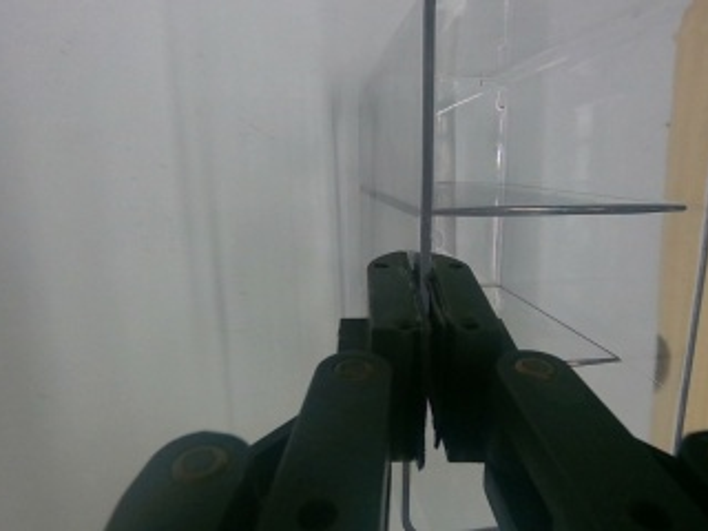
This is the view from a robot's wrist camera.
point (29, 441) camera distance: 18 cm
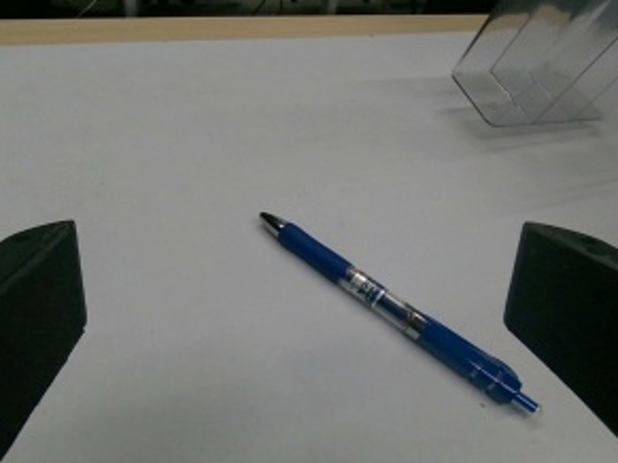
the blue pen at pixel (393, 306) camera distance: 21 cm
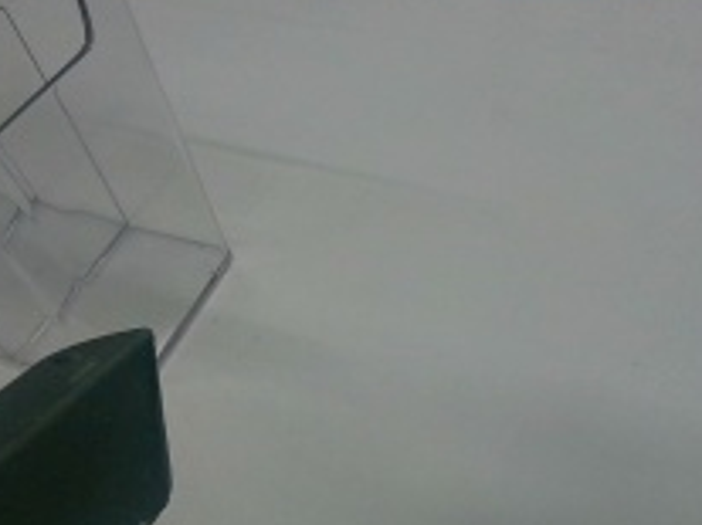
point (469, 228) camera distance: 24 cm
